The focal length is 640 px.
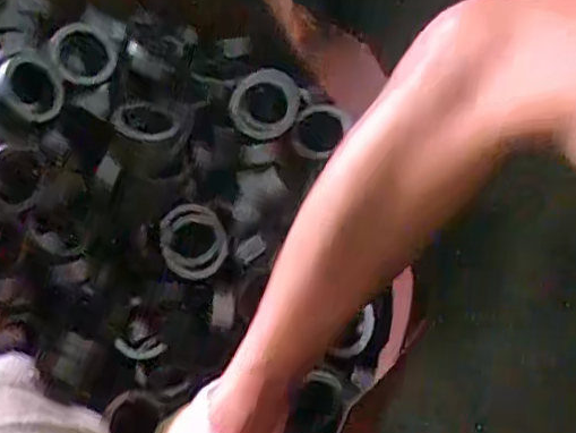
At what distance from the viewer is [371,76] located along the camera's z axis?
592 mm

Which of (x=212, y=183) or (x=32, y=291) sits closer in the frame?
(x=32, y=291)

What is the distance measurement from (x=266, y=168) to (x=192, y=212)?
72 mm

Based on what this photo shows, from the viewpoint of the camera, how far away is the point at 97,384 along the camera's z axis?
513 millimetres

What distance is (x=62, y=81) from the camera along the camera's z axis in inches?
19.95

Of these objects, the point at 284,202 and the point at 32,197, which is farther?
the point at 284,202

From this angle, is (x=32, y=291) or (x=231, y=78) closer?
(x=32, y=291)

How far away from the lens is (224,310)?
0.516 metres

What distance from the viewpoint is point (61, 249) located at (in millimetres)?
494

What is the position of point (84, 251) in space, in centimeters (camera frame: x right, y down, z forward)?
(-16.3, 2.8, 51.0)

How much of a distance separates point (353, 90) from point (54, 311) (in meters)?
0.336

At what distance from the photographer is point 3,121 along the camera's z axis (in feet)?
1.609

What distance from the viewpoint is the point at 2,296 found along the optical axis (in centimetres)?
46.7

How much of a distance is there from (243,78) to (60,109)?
0.149 metres

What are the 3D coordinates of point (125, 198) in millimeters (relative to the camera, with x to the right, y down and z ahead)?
(-135, -15, 528)

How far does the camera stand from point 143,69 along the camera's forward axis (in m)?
0.534

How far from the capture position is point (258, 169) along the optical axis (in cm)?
53.1

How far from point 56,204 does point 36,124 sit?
0.065 m

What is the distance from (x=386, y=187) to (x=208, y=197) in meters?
0.254

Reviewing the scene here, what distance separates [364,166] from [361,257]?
58mm

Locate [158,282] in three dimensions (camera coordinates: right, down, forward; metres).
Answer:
(-0.107, 0.055, 0.531)
